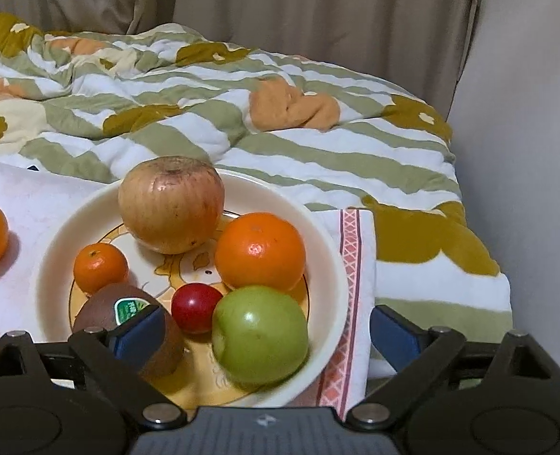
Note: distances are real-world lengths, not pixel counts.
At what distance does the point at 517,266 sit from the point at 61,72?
125.6cm

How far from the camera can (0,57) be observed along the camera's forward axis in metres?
0.78

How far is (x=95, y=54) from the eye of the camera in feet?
2.98

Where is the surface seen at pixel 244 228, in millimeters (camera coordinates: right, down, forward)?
(-22, 0, 220)

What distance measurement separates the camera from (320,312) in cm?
21.6

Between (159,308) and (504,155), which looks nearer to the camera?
(159,308)

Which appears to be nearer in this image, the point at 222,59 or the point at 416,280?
the point at 416,280

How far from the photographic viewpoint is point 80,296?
8.22 inches

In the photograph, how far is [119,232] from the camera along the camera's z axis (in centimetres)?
25.4

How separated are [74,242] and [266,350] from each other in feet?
0.52

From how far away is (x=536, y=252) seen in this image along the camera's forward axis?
578mm

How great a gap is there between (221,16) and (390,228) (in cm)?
116.5

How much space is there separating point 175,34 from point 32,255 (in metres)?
1.12

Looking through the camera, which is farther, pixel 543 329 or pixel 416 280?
pixel 543 329

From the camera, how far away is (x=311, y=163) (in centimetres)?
69.2

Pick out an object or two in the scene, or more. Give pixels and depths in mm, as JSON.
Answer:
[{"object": "tangerine", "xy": [101, 267], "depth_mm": 197}, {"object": "apple", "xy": [170, 204], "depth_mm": 207}, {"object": "cherry tomato", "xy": [196, 308], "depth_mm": 195}, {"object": "cream plate", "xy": [337, 256], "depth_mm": 230}, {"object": "green fruit", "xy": [260, 335], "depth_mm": 167}, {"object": "stickered kiwi", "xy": [98, 309], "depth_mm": 166}]

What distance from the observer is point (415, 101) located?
96.4 centimetres

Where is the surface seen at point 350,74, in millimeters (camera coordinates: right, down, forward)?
(232, -494, 1068)
